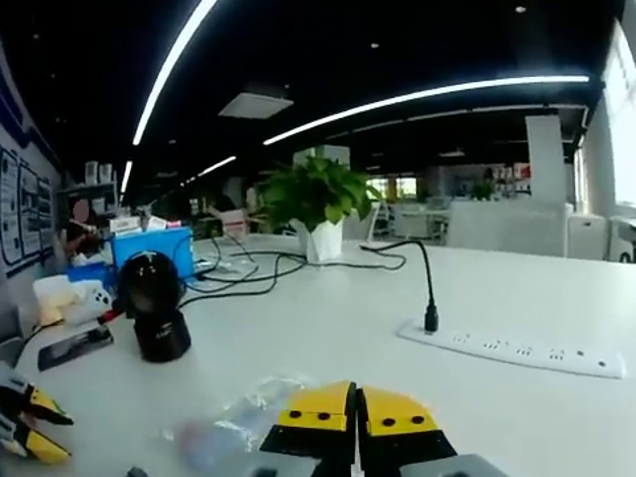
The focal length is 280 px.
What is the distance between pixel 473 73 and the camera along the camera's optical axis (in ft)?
9.180

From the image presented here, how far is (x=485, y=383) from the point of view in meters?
0.207

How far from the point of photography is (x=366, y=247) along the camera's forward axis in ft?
3.144

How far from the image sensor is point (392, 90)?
3.615m

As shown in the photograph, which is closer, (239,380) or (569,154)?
(239,380)

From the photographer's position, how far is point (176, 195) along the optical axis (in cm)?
541.4

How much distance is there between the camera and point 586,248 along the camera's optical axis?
1665mm

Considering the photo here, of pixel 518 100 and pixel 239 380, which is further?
pixel 518 100

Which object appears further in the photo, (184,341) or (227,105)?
(227,105)

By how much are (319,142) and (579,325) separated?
5731 mm

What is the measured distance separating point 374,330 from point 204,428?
9.96 inches

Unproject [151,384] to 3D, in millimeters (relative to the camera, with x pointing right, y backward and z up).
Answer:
(-202, -251, -161)

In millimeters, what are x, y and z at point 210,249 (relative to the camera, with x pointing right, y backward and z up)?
(-497, -1220, -47)

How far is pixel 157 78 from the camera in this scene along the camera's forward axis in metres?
2.486

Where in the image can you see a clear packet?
(231, 425)

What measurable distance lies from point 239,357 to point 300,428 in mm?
280

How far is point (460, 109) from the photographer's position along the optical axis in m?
3.976

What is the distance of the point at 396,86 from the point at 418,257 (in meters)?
3.623
